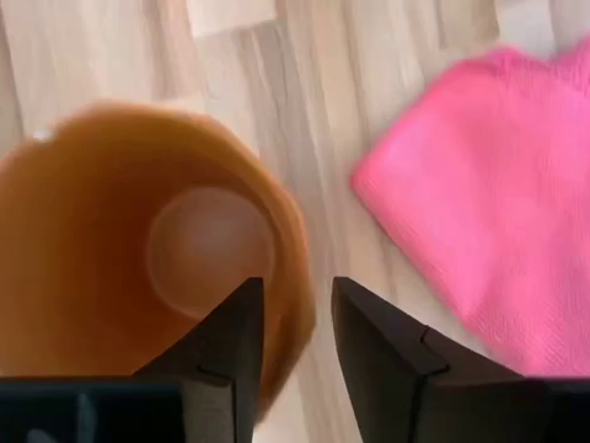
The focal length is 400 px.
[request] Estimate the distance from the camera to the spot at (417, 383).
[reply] I'd say 6.2 centimetres.
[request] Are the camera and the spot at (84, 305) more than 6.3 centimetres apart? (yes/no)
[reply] Yes
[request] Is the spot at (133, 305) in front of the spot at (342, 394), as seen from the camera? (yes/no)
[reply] Yes
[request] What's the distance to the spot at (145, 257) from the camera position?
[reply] I'd say 18.1 centimetres.
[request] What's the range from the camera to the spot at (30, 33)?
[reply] Roughly 19.0 centimetres.
